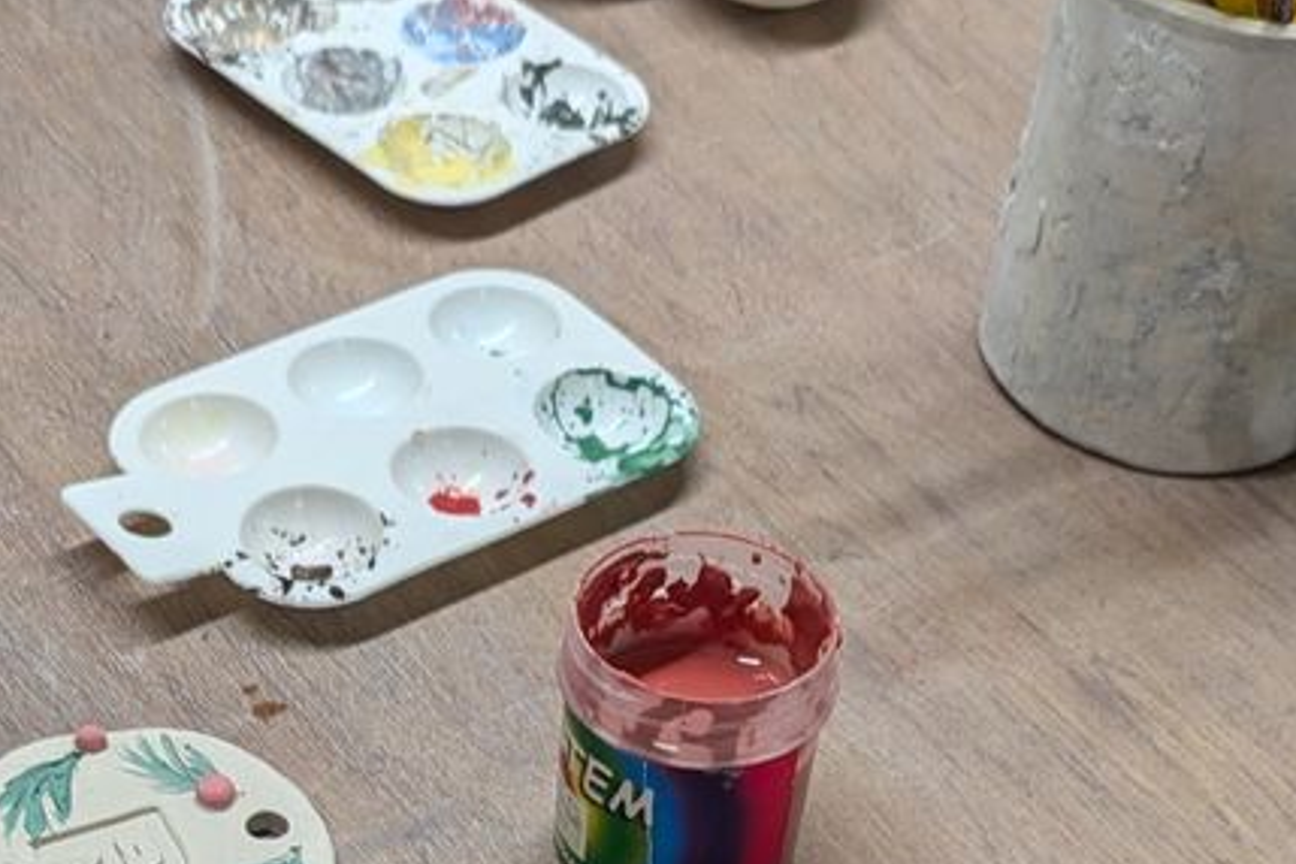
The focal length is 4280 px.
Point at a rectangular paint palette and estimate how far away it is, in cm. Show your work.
Position in the image: (385, 442)
Endpoints: (77, 515), (669, 376)
Apparent size = √((669 - 77)² + (515 - 376)²) = 608 px
Actual size ≈ 15.6 cm
Distance = focal length · actual size / apparent size = 4280 · 15.6 / 608 = 109.8 cm
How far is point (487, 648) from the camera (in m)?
1.05
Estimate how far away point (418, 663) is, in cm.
104.4
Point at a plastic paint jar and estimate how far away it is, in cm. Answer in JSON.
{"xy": [690, 723], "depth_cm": 94.1}
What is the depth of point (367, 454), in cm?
108.7
